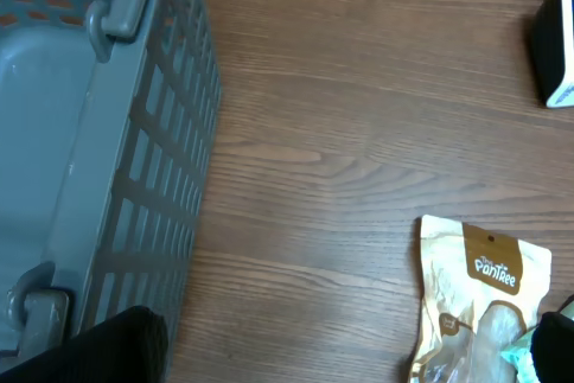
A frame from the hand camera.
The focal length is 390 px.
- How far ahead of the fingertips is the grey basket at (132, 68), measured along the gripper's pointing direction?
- 3.9 inches
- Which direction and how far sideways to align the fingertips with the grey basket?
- left: 3.6 inches
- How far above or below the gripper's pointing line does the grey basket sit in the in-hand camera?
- up: 1.9 inches
